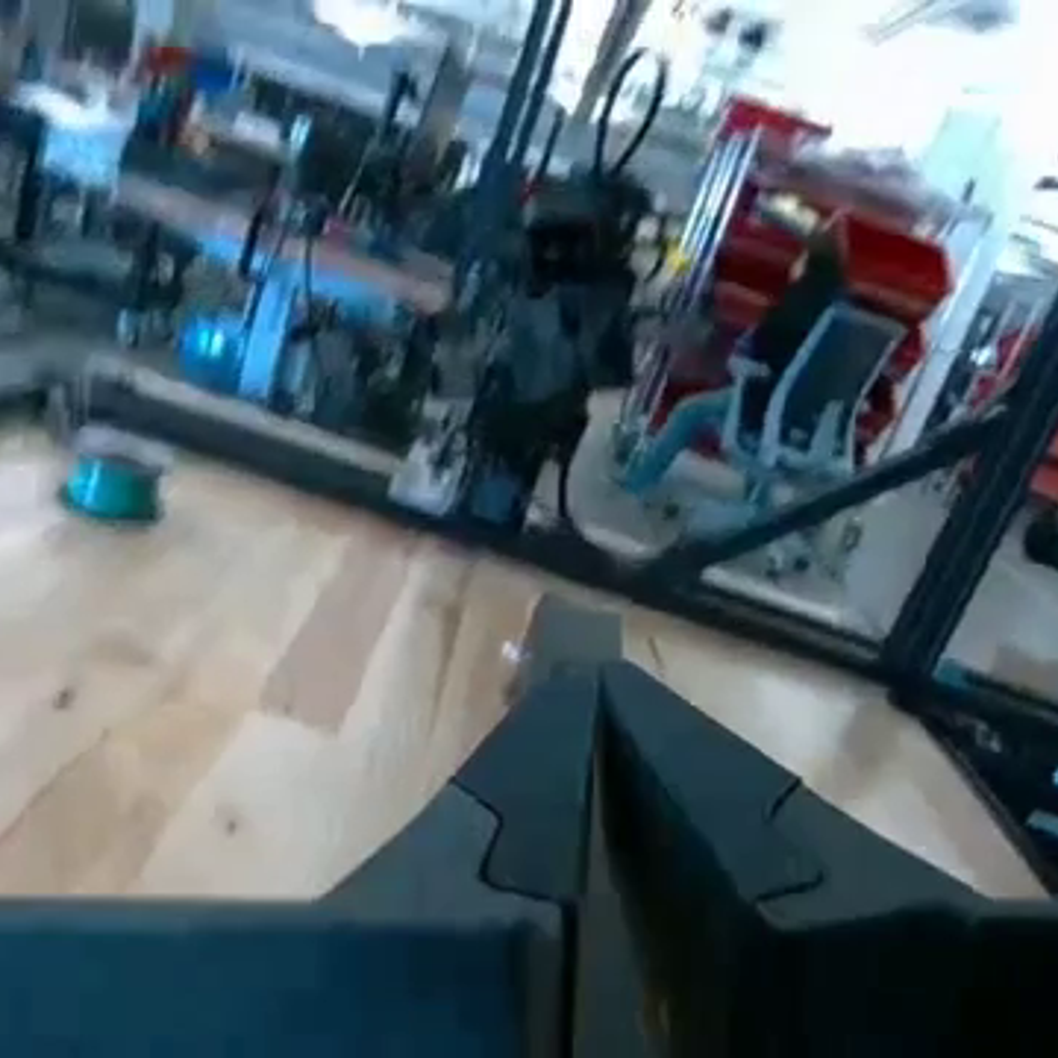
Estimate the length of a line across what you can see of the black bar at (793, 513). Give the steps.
True size ≈ 28.8 cm
Endpoints: (651, 575), (1000, 426)
Size in the image = √((1000 - 651)² + (575 - 426)²) = 379 px
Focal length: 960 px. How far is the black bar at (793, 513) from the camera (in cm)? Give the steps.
Distance = focal length × true size / size in the image = 960 × 28.8 / 379 = 72.9 cm
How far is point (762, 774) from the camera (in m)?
0.07
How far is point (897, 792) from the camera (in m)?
0.56
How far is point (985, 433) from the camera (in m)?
0.72
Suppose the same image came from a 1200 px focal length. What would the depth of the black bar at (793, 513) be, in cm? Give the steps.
Distance = focal length × true size / size in the image = 1200 × 28.8 / 379 = 91.2 cm
